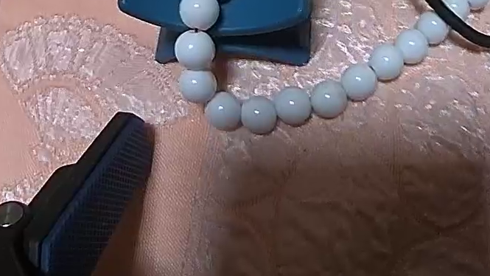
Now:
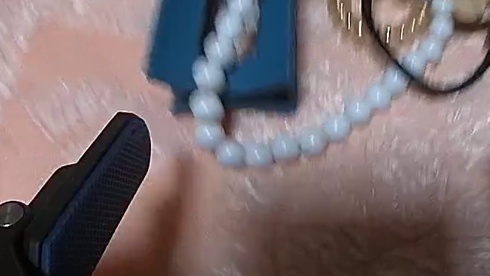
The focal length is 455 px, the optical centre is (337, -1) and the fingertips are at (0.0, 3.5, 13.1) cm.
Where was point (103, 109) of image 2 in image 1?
[78, 59]
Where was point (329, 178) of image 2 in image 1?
[347, 144]
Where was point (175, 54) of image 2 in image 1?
out of view
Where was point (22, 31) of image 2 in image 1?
out of view
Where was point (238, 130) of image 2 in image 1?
[235, 80]
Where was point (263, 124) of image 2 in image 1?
[266, 74]
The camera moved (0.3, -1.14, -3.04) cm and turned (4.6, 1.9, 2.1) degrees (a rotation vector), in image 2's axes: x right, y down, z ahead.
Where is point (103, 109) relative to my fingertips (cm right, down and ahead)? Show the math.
Same point in image 1: (78, 59)
Lens distortion: noticeable, but triangulation still works here
With the camera's turn undone = (78, 59) rotated by (-4.6, -1.9, -2.1) degrees = (57, 108)
Disparity in x = 57 - 103 = -46 px
Pixels from centre = 57 - 337 = -280 px
Depth = (focal length * move right - pixels from centre * move ahead) / disparity = (455 * 0.3 - (-280) * (-3.04)) / (-46) = (136.5 - 851.2) / (-46) = -714.7 / (-46) = 15.5 cm
Right of the camera ≈ -9.0 cm
Down from the camera ≈ 4.2 cm
Offset = (right, down, depth) - fingertips = (-9.0, 4.2, 15.5) - (0.0, 3.5, 13.1) = (-9.0, 0.7, 2.4) cm
Is that point where the fingertips would close? no
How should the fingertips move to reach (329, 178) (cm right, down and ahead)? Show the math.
Same point in image 1: (347, 144)
Lens distortion: too large to triangulate
Estimated depth ≈ 13.9 cm
Right of the camera ≈ -0.3 cm
Down from the camera ≈ 5.8 cm
Offset = (right, down, depth) - fingertips = (-0.3, 5.8, 13.9) - (0.0, 3.5, 13.1) = (-0.3, 2.3, 0.8) cm
Is that point where the fingertips would close? no
